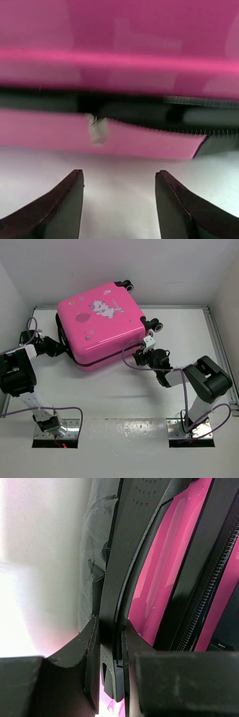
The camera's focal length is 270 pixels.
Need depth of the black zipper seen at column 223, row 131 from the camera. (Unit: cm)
Somewhere near 12.1 centimeters.

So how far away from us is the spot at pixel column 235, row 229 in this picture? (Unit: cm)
It's about 6.7 centimeters away.

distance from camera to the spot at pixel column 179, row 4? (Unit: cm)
Maybe 8.3 centimeters.

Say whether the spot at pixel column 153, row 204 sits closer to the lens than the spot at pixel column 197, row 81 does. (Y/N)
N

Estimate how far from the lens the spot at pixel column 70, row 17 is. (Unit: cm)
I'd say 9.2 centimeters.

